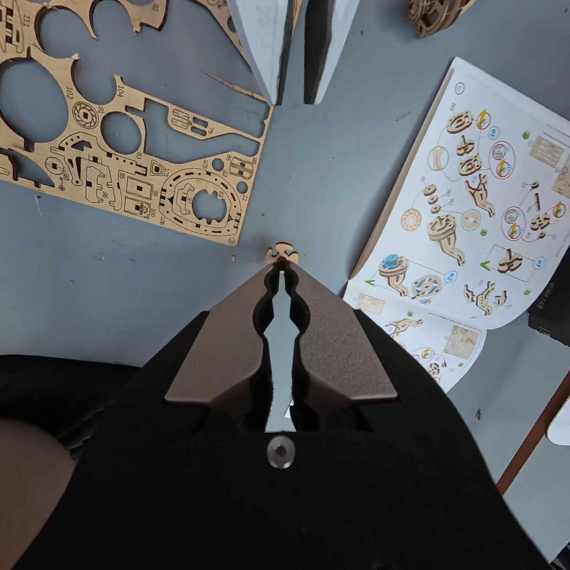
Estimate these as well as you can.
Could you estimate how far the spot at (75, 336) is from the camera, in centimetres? Somewhere near 19.6 centimetres.
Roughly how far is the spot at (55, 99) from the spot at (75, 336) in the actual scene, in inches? Looks like 6.5 inches.
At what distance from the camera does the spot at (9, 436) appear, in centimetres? Roughly 18.8 centimetres.
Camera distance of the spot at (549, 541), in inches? The camera is 13.8 inches from the spot at (549, 541).
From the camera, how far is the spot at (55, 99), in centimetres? It's roughly 14.2 centimetres from the lens.
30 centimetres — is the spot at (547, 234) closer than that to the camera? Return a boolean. True
